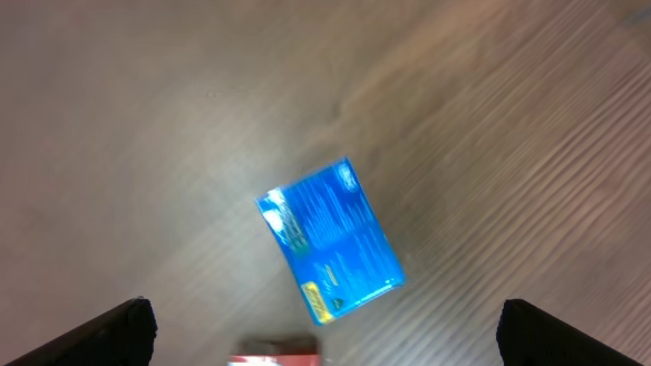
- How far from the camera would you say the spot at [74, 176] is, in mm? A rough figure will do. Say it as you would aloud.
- three hundred eleven millimetres
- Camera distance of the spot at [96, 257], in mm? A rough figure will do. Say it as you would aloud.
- three hundred ten millimetres
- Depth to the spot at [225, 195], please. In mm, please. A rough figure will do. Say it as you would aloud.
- three hundred eighteen millimetres
